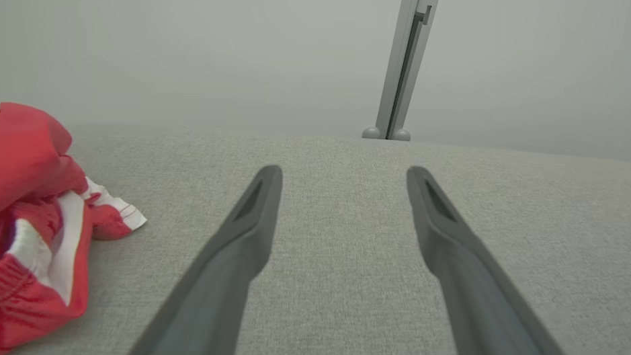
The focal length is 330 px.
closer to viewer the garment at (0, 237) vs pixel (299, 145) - the garment at (0, 237)
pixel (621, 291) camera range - 9 inches
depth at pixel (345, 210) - 12 inches
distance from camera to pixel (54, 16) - 23 inches
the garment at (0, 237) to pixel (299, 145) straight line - 10 inches
